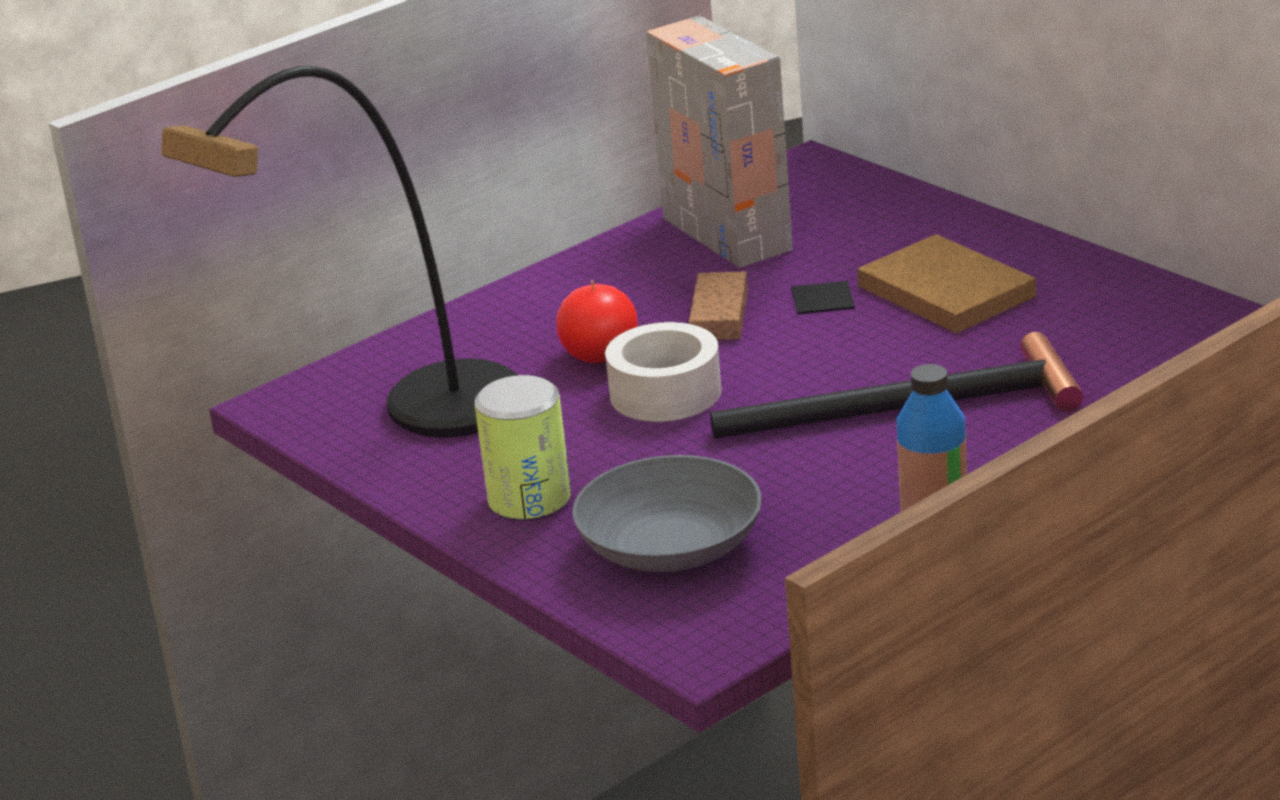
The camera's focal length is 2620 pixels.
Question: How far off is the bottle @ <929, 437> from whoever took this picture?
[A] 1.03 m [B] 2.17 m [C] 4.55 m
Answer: B

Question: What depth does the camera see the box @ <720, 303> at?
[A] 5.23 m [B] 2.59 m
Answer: B

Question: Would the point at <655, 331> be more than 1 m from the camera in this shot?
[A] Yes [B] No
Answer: A

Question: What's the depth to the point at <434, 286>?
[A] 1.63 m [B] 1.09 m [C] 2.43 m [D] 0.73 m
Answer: C

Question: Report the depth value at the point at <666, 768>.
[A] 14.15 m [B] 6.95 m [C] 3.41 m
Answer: C

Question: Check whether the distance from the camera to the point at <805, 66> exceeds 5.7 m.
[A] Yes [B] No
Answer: B

